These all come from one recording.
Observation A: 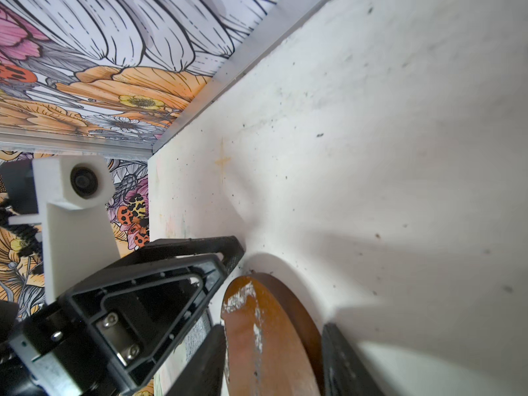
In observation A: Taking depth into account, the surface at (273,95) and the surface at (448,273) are 0.111 metres apart.
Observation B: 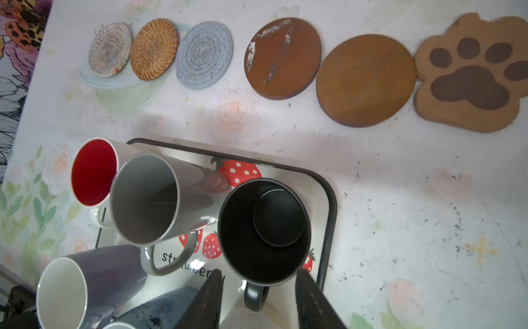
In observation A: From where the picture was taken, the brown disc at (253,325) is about 0.127 metres away.
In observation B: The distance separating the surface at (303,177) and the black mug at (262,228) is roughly 0.080 metres.
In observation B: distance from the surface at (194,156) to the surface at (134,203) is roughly 0.107 metres
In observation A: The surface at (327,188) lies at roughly 0.095 metres from the camera.
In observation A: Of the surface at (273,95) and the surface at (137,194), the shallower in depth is the surface at (273,95).
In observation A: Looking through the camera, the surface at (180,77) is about 0.264 metres away.
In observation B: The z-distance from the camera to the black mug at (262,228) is 0.240 metres.
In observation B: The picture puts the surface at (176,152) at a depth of 0.289 metres.
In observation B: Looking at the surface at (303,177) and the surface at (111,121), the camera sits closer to the surface at (303,177).
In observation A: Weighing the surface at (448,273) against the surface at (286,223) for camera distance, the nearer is the surface at (448,273).
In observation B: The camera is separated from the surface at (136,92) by 0.342 metres.
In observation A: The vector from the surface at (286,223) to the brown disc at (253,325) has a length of 0.060 metres.
